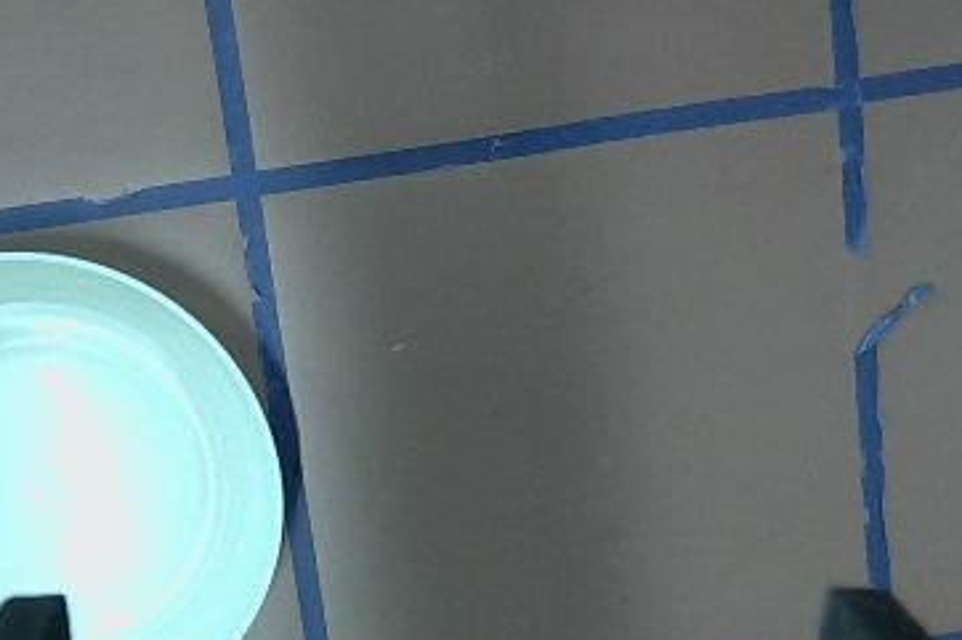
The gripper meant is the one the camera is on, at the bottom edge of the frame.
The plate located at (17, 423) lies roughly 0.368 m from the fingertips.
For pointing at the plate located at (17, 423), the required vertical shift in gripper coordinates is down.
